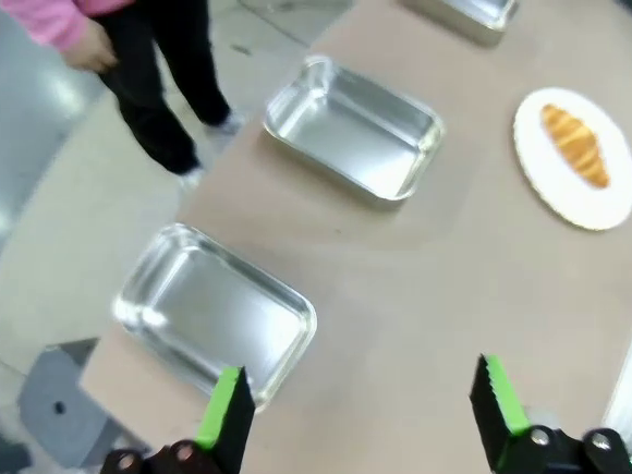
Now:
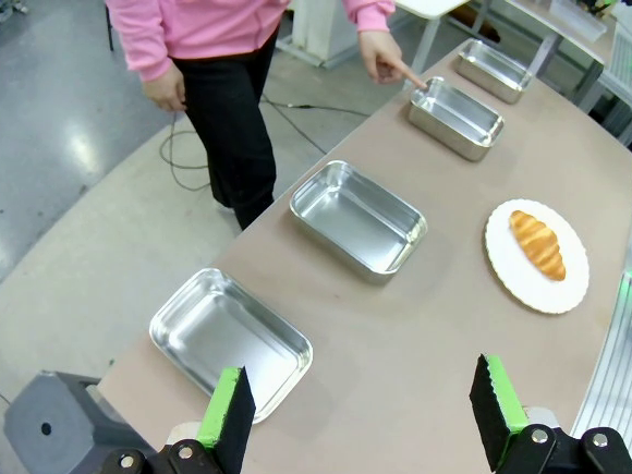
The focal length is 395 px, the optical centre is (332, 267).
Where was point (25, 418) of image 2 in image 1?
[37, 400]
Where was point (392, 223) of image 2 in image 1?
[399, 129]
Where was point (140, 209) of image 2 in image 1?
[123, 145]
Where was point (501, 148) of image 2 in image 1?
[519, 29]
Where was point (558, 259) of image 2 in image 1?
[600, 163]
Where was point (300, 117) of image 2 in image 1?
[283, 18]
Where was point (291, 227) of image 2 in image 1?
[272, 149]
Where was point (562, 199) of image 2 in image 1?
[596, 89]
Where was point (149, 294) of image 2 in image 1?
[147, 233]
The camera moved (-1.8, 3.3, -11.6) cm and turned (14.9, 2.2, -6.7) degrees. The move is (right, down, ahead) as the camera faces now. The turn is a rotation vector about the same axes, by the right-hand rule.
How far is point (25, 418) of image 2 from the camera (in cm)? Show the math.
In image 1: (37, 400)
Lens distortion: too large to triangulate
Depth by eye ≈ 74.9 cm
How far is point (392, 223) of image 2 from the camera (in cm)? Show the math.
In image 1: (399, 129)
Lens distortion: too large to triangulate
Depth by eye ≈ 61.0 cm
